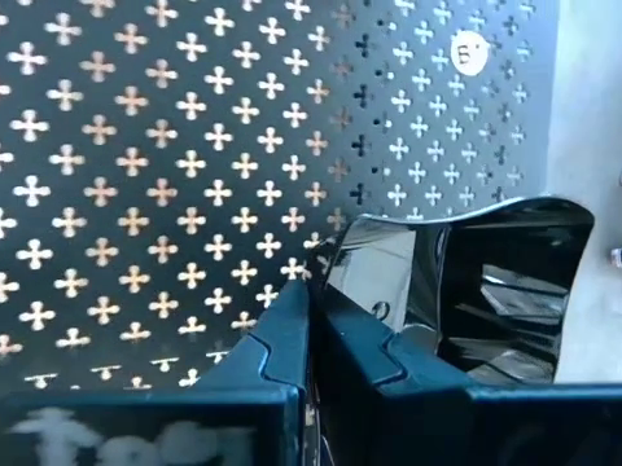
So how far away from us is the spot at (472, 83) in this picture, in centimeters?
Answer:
15.9 cm
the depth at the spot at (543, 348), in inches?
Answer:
5.5 in
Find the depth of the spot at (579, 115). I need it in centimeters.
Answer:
173.3 cm
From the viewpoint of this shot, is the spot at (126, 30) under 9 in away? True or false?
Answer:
True
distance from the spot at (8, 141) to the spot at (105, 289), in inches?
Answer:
1.7 in
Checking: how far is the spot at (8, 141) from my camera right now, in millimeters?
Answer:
96 mm
